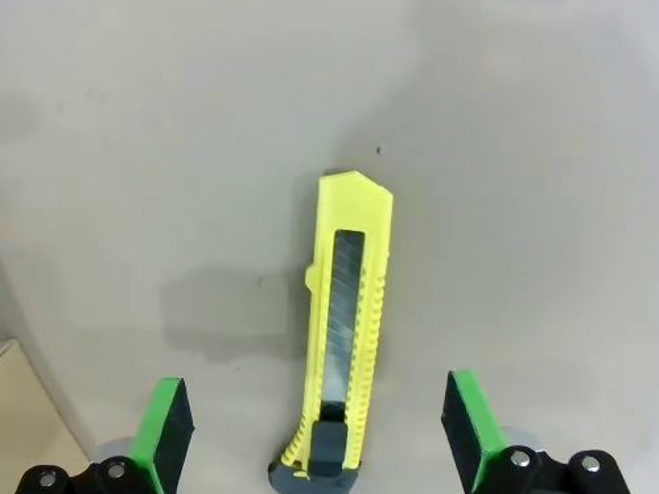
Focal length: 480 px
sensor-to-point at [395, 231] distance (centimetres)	15.5
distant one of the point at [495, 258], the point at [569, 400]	point at [569, 400]
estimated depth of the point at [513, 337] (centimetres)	16.9
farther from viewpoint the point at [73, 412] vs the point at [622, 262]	point at [73, 412]
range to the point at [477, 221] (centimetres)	15.2
